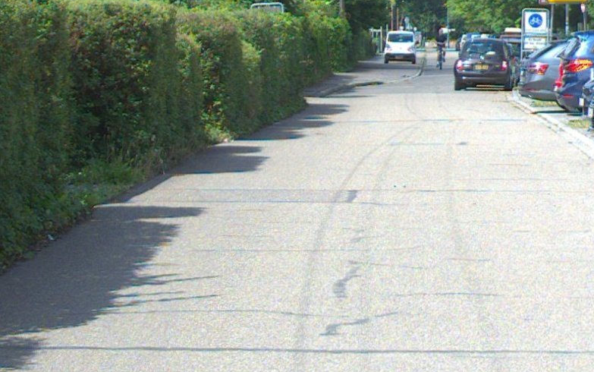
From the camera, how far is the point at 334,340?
12759 mm

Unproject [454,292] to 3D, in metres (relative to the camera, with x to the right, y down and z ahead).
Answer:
(0.91, 0.61, 15.04)

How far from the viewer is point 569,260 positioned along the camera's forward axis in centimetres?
1718

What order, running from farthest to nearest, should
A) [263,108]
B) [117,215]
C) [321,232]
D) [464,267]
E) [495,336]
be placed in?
[263,108], [117,215], [321,232], [464,267], [495,336]

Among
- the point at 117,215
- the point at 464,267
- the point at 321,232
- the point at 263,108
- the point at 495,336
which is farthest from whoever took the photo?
the point at 263,108

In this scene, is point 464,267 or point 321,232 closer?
point 464,267

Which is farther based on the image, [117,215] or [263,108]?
[263,108]

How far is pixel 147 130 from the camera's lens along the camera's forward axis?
86.1ft

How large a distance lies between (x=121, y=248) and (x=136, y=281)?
237cm

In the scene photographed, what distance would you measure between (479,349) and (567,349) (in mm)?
427

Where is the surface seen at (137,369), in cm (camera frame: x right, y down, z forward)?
(-71, 81, 1169)

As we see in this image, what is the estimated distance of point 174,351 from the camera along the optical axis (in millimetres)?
12276

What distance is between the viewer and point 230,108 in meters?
35.2

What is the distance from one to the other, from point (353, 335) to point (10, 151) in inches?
154

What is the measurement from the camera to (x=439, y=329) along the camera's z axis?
13.1 metres

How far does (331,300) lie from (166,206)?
23.7 ft

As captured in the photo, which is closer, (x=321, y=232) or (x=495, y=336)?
(x=495, y=336)

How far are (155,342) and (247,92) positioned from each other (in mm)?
22867

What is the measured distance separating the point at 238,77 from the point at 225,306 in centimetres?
2100

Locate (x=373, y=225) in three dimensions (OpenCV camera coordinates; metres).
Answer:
(0.59, 0.30, 19.96)

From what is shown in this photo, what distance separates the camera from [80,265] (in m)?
16.6

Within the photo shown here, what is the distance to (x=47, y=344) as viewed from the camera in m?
12.6

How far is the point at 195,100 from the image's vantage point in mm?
28346
